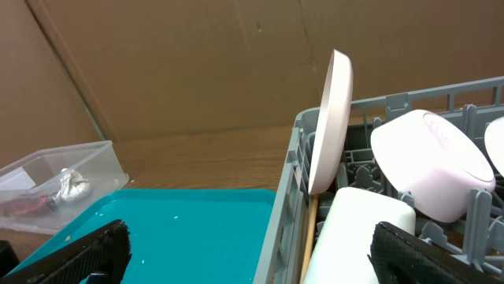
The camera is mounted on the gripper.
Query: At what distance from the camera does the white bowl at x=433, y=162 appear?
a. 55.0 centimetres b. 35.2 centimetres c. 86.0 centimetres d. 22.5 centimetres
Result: d
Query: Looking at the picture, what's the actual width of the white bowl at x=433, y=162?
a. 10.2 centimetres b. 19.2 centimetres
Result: a
